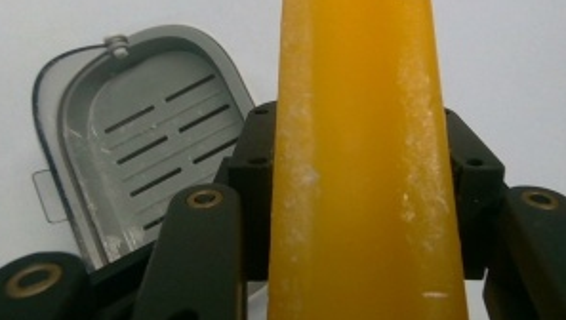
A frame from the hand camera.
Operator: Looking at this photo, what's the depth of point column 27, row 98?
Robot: 23.1 cm
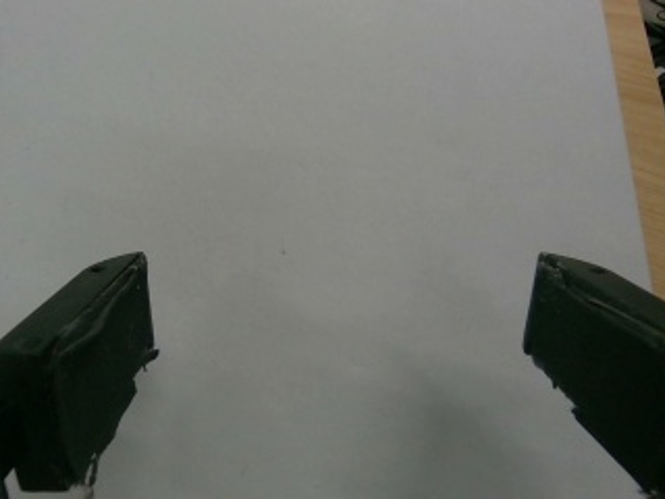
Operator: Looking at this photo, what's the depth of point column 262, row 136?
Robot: 15.5 cm
